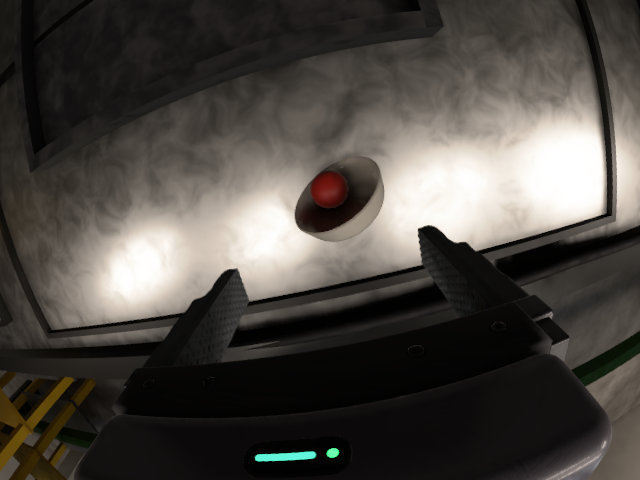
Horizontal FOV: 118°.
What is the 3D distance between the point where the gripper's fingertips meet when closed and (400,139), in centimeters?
29.3

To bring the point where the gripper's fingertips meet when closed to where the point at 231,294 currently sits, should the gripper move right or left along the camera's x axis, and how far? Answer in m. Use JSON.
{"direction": "left", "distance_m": 0.056}

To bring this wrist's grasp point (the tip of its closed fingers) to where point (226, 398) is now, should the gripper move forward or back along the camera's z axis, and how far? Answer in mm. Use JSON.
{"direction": "back", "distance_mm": 123}

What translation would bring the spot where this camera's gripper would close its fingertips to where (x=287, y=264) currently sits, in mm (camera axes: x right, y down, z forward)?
(-55, 21, 285)

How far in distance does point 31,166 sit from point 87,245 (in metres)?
0.189

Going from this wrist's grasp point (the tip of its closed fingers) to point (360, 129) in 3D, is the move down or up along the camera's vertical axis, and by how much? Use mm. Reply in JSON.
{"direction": "up", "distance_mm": 168}

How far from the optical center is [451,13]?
34.3 centimetres

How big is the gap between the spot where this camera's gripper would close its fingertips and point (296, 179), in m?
0.268

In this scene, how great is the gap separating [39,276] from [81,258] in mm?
182

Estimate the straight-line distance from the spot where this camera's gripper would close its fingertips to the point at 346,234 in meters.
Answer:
0.165

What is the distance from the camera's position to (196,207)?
445 millimetres

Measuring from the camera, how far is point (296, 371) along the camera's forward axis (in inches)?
2.66

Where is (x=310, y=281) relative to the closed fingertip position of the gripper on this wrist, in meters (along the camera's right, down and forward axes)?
(-0.021, 0.048, 0.293)

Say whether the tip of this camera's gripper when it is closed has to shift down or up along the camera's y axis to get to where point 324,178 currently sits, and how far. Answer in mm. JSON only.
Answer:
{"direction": "up", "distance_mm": 93}

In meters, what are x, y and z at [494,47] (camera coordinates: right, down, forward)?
(0.265, -0.292, 0.355)

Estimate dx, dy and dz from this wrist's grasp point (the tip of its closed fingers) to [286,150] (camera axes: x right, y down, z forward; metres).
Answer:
(-0.052, -0.140, 0.233)

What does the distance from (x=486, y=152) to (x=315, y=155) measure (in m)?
0.257

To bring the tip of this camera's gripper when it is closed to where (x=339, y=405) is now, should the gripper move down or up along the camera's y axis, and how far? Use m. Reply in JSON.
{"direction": "down", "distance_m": 0.017}

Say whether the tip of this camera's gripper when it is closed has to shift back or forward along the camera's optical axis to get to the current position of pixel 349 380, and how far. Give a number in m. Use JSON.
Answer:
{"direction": "back", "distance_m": 0.124}

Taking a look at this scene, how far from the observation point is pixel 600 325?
1.518 meters
